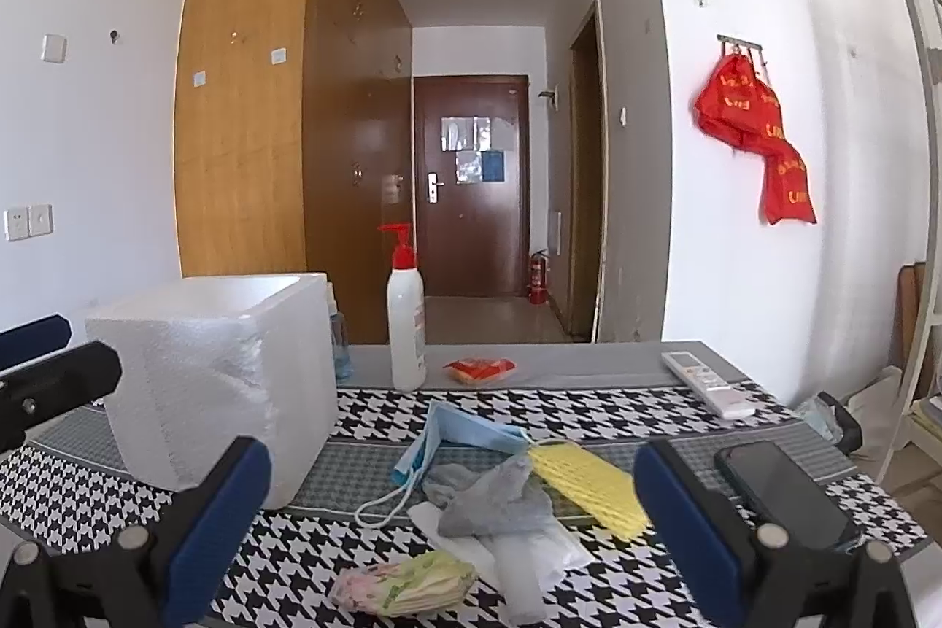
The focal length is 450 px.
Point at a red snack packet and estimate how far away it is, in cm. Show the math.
Location: (480, 370)
Opposite edges: (447, 373), (515, 367)
Size in pixels = √((515 − 447)² + (373 − 367)²) = 68 px
True size ≈ 8.5 cm
Depth = focal length × true size / size in pixels = 450 × 8.5 / 68 = 56.2 cm
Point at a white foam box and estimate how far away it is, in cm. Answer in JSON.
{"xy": [217, 379], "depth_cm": 28.4}
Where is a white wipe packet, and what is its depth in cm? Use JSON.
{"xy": [531, 561], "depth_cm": 25.5}
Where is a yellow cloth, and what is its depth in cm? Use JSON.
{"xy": [589, 485], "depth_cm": 31.4}
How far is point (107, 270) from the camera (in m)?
1.163
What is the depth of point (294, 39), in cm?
133.3
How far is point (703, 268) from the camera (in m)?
1.354
